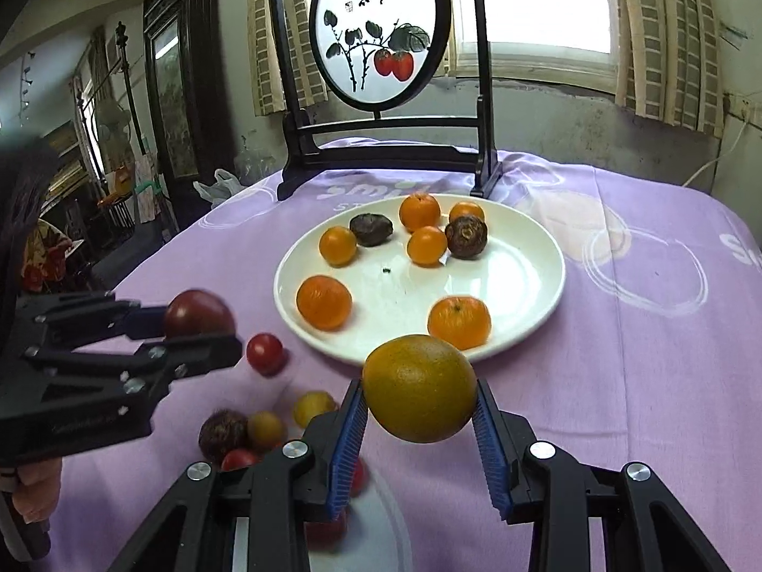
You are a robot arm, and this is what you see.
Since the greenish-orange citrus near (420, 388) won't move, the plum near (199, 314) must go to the right in the image to meet it.
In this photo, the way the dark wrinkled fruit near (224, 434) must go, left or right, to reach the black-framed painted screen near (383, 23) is right.
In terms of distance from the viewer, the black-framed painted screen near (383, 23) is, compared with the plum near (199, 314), farther.
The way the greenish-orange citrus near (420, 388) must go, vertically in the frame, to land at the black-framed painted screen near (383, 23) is up.
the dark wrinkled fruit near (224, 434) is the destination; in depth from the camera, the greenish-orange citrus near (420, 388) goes farther
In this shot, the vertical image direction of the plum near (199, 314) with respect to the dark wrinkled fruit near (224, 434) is up.
